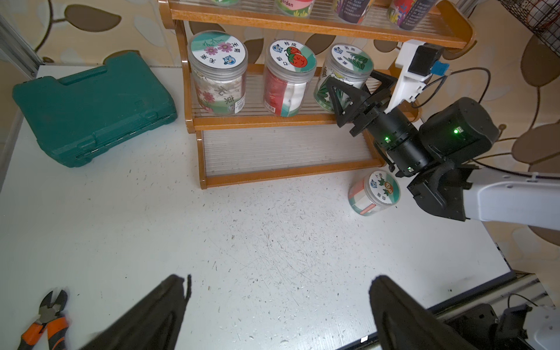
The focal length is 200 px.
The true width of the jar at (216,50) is 7.9 cm.
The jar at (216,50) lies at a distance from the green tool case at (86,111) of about 32.6 cm.
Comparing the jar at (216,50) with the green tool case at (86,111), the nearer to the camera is the jar.
